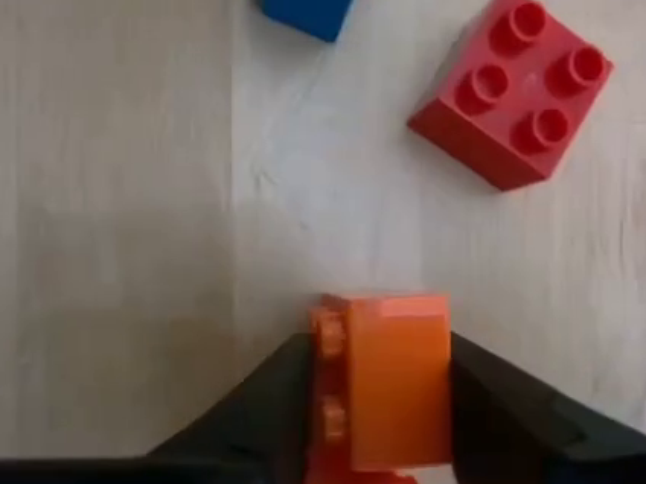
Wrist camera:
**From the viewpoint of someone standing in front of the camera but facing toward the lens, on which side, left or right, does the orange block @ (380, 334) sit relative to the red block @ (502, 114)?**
Right.

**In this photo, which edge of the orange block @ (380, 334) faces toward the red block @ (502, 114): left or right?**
Right.

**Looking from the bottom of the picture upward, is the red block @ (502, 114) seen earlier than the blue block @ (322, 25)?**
Yes.

